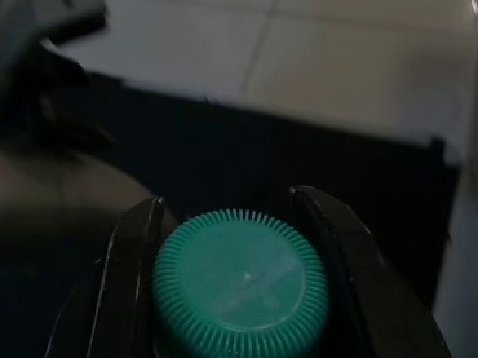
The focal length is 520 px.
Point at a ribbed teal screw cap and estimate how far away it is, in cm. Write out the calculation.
Position in the image: (239, 278)
Edge pixels: (155, 308), (327, 308)
Size in the image = 327 - 155 = 172 px
Physical size ~ 2.6 cm
Distance from the camera = focal length * physical size / size in the image = 520 * 2.6 / 172 = 7.9 cm
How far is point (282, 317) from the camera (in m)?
0.074
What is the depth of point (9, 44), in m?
0.336
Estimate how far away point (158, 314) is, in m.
0.078
